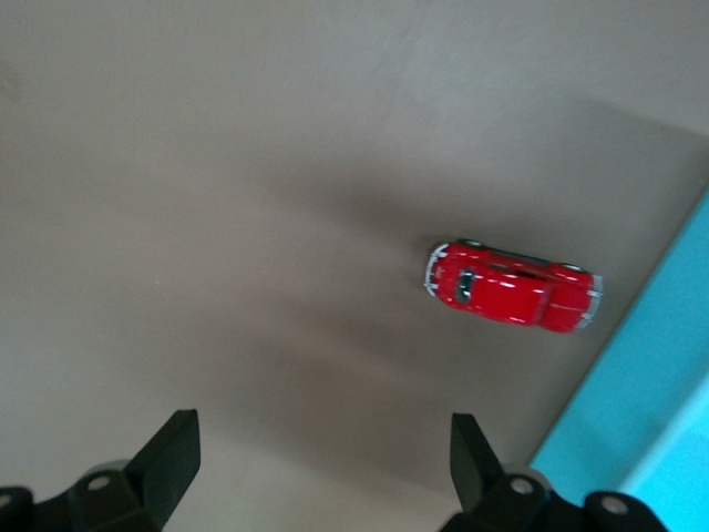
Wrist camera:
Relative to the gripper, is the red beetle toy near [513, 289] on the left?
Nope
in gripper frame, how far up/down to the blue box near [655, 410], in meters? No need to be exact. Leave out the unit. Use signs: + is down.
0.02
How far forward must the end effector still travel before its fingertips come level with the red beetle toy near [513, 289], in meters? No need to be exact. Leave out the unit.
0.10
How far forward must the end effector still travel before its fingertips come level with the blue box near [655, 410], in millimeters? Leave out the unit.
57
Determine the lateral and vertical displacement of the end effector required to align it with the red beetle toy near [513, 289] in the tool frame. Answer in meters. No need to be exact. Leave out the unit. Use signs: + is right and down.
(0.11, -0.03)
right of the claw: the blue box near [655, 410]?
Yep
